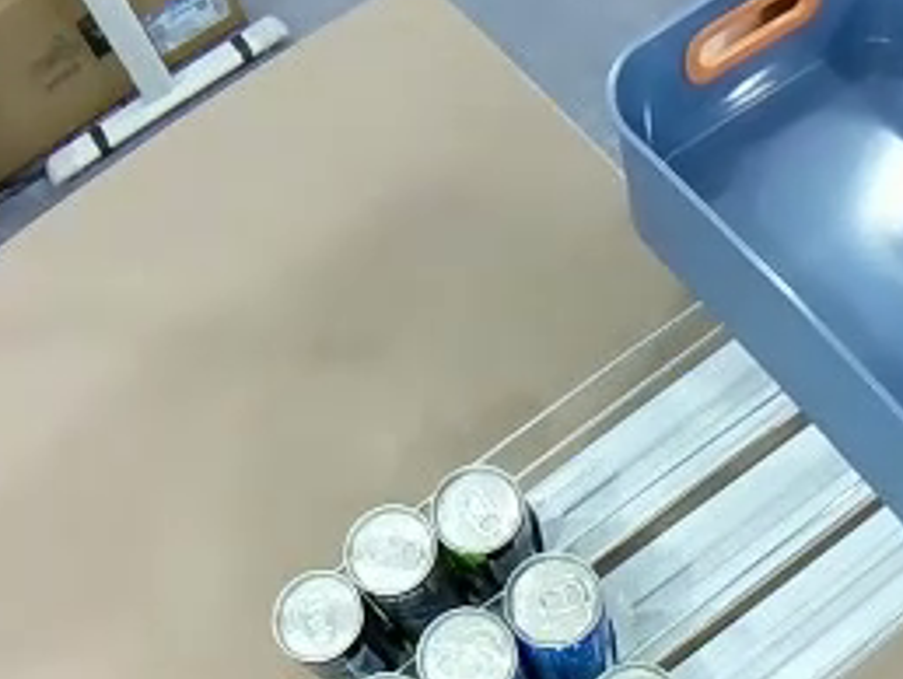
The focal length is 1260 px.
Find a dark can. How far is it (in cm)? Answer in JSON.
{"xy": [484, 523], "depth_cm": 68.3}
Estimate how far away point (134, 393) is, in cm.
87.3
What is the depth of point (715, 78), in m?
0.58
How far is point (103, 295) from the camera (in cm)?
90.3
